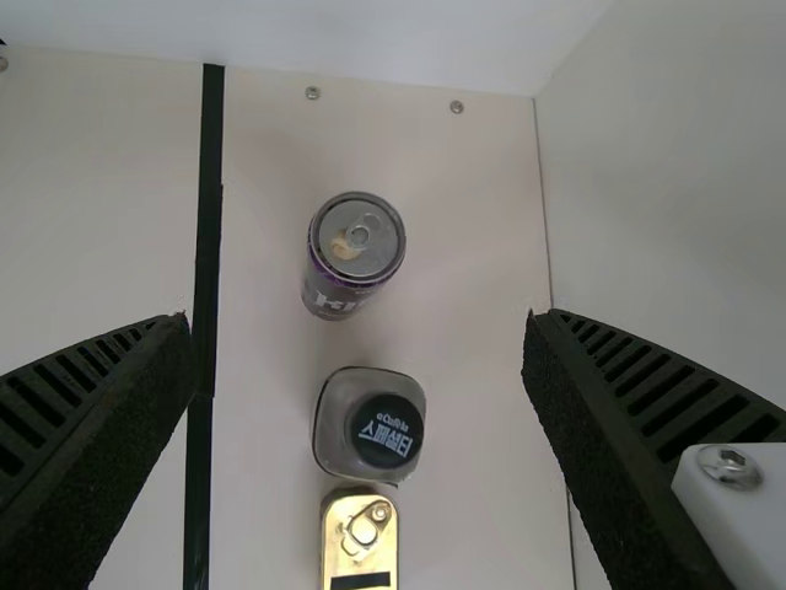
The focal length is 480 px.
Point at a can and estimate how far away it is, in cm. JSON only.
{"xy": [356, 230], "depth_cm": 27.4}
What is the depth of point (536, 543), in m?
0.415
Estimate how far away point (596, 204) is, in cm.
40.5
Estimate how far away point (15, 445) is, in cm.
7.0
